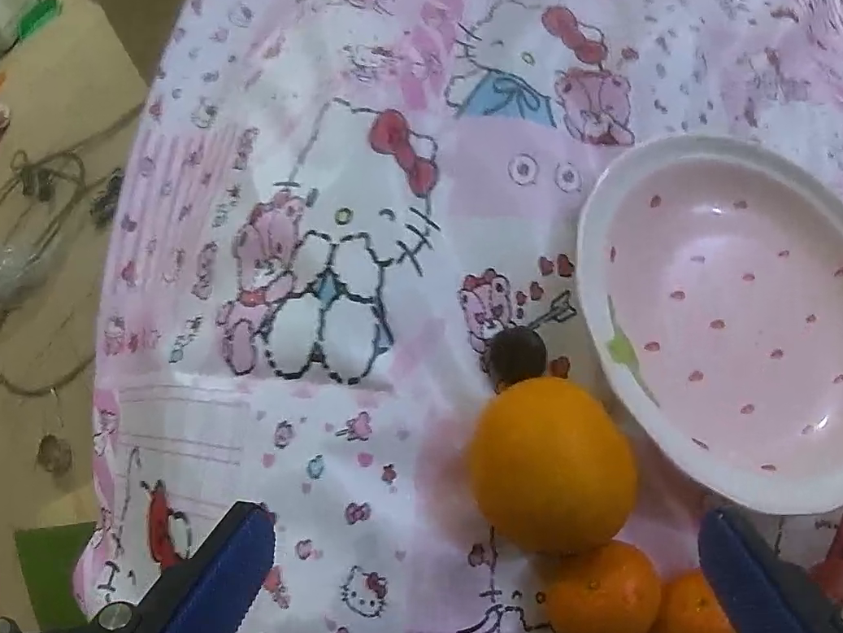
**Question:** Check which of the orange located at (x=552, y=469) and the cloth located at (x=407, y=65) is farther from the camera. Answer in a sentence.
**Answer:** Out of the orange located at (x=552, y=469) and the cloth located at (x=407, y=65), the one further from the camera is the cloth.

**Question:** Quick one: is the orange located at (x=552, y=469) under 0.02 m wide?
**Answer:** no

